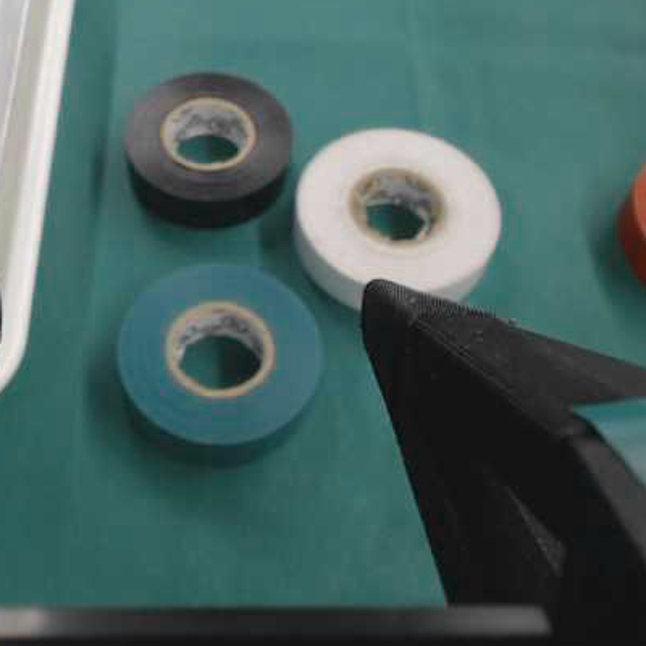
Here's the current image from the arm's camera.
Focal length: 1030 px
Is the width of the teal tape roll near 209,299 above 140 millimeters? Yes or no? Answer: No
Depth reading at the teal tape roll near 209,299, in mm? No need to be exact. Number only. Answer: 365
